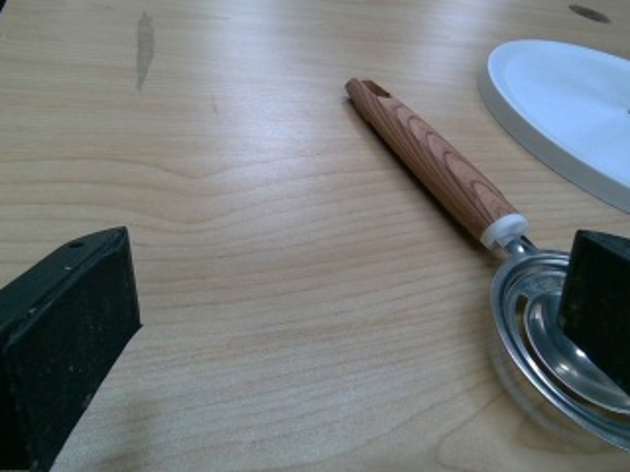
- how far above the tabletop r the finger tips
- around 3.6 centimeters
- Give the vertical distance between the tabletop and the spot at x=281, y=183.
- around 0.0 centimeters
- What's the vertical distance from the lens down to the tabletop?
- around 11.6 centimeters
